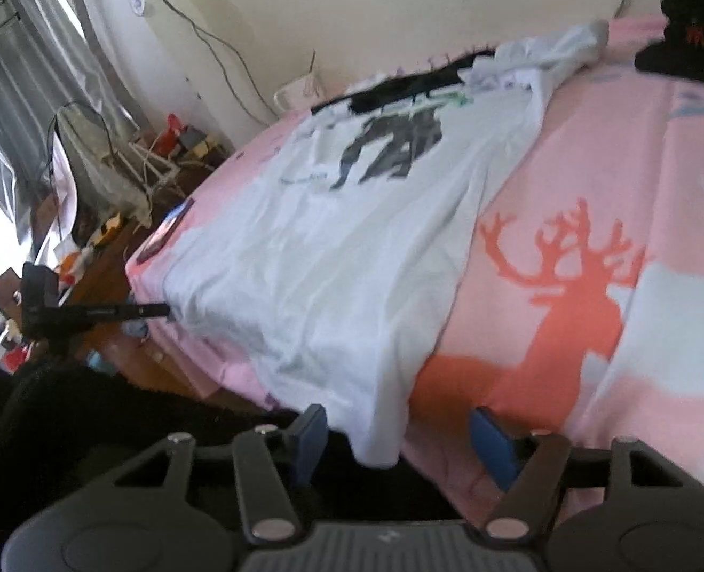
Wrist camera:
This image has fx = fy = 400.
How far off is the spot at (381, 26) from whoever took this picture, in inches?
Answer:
23.7 in
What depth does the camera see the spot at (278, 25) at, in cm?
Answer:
70.8 cm
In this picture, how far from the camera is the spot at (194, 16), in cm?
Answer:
83.6 cm
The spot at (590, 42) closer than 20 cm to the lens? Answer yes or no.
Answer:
No
